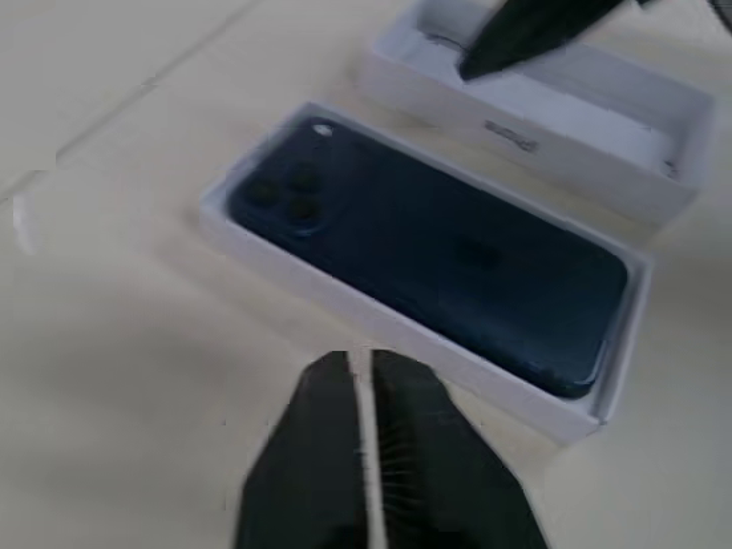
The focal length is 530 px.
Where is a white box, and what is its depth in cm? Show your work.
Position in the image: (330, 293)
Edges: (250, 152), (627, 362)
Size in pixels = sqrt((627 - 250)^2 + (362 - 152)^2) = 432 px
Physical size ≈ 18.1 cm
Depth = focal length * physical size / size in pixels = 530 * 18.1 / 432 = 22.2 cm
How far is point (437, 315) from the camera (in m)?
0.192
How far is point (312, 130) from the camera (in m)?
0.240
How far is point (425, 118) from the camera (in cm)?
28.8
